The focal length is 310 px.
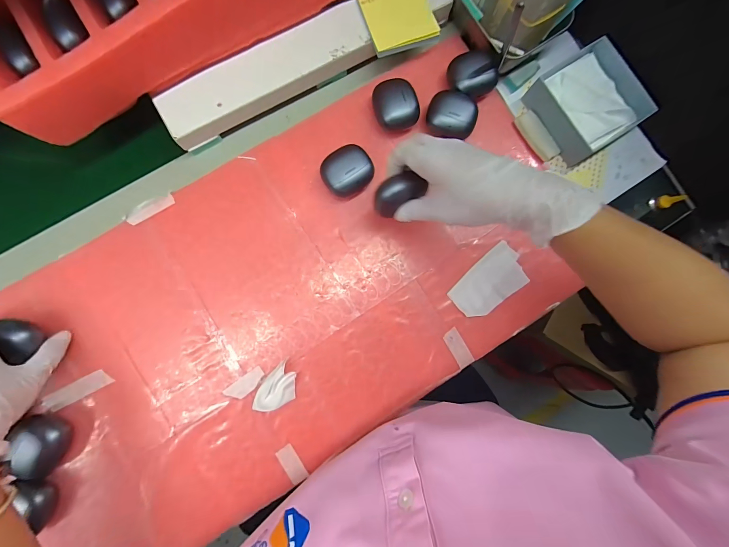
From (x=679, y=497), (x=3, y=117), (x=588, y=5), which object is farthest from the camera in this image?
(x=588, y=5)

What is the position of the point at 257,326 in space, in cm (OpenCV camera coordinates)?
(-12.2, 6.0, 35.5)

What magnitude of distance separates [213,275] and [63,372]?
0.187 meters

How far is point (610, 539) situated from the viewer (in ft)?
0.511

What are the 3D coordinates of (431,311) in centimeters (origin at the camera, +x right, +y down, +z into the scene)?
(7.9, 4.4, 36.6)

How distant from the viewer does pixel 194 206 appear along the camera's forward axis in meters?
0.361

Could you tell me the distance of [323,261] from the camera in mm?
363

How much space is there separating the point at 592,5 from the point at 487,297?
476mm

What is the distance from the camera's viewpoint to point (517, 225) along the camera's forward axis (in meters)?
0.246

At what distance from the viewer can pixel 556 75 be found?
0.382 metres

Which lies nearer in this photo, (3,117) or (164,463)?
(3,117)

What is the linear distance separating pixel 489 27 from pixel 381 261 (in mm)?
311

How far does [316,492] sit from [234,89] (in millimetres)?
401

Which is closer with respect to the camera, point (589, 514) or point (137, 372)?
point (589, 514)

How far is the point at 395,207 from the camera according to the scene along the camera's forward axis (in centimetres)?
30.9

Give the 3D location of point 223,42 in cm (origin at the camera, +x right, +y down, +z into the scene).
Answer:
(-14.3, -23.6, 31.8)

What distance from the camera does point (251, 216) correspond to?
36.1 cm

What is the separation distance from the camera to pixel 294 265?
35.9 centimetres

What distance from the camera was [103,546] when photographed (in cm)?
32.4

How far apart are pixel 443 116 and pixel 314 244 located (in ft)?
0.687

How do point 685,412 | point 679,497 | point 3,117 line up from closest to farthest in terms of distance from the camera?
point 679,497 < point 685,412 < point 3,117

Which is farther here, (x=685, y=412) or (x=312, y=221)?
(x=312, y=221)

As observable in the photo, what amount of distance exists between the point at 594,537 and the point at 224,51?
484 millimetres
